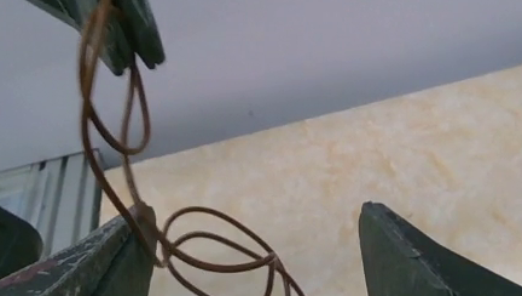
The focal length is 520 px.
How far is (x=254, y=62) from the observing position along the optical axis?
67.9 centimetres

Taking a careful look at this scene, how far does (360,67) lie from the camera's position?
2.331ft

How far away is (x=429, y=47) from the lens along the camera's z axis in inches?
28.15

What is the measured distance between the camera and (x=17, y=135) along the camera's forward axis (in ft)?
2.22

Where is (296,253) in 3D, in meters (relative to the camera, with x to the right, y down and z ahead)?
(0.035, 0.100, 0.501)

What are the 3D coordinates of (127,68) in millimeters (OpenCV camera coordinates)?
(-33, -20, 131)

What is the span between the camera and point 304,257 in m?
0.49

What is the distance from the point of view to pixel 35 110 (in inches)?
26.06

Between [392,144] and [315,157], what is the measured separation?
9.1 cm

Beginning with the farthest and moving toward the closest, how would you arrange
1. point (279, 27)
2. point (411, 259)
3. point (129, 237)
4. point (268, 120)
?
point (268, 120) > point (279, 27) > point (129, 237) > point (411, 259)

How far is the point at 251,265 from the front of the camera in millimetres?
485

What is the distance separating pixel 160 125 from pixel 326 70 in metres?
0.24

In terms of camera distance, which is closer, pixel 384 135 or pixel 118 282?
pixel 118 282

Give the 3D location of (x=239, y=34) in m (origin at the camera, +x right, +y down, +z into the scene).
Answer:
(-0.027, -0.142, 0.655)

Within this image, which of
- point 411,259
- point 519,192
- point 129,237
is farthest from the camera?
point 519,192

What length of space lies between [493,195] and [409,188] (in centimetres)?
8.3

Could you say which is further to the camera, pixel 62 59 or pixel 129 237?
pixel 62 59

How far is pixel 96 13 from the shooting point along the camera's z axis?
12.2 centimetres

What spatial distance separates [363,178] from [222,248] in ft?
0.56

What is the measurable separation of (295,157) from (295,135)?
0.05 meters

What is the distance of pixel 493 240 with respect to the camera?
470 mm

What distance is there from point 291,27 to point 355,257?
0.32m
